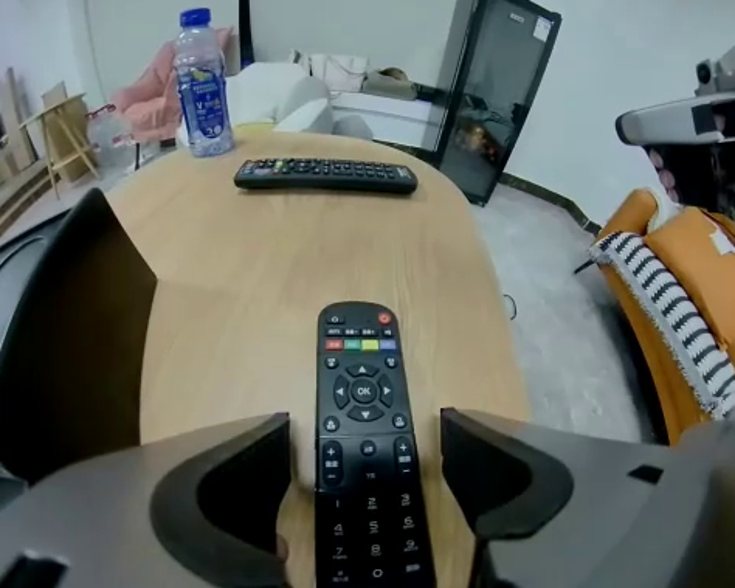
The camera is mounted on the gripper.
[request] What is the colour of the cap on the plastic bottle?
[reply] Blue
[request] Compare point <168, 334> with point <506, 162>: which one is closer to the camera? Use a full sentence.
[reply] Weighing point <168, 334> against point <506, 162> for camera distance, the nearer is point <168, 334>.
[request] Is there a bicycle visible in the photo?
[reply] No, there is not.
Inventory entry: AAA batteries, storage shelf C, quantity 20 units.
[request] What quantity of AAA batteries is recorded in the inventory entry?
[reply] 20 units
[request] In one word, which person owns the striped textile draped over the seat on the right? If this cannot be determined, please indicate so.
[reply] Unknown
